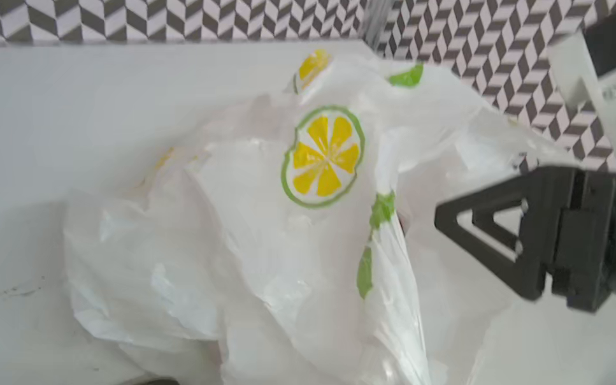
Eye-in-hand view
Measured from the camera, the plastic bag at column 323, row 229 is 24.8 cm away.
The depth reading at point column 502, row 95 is 67.4 cm.
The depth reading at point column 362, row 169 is 25.2 cm.
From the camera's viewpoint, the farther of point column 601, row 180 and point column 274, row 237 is point column 274, row 237.
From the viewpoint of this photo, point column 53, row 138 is 44.9 cm away.
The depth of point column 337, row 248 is 23.7 cm.
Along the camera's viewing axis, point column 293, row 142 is 28.6 cm out.
